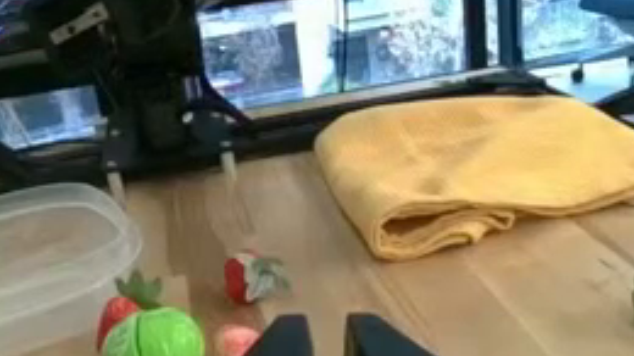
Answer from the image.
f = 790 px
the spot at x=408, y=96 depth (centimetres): 86.5
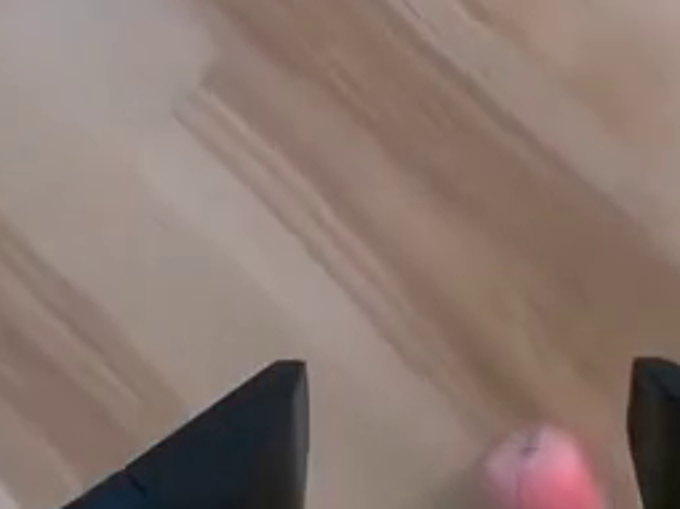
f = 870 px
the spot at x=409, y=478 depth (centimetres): 21.9
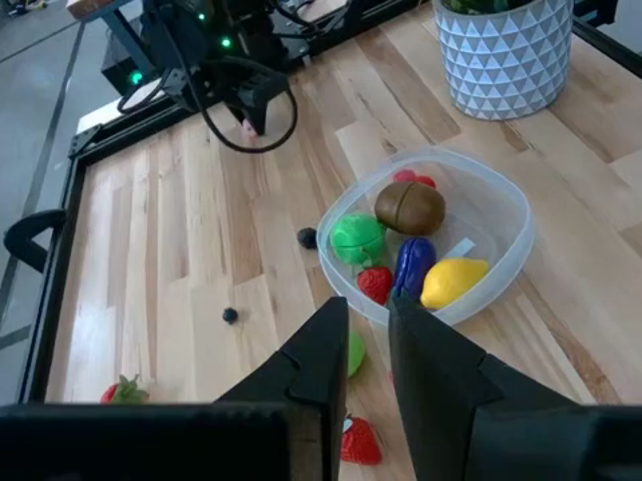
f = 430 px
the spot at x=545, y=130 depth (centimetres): 44.5
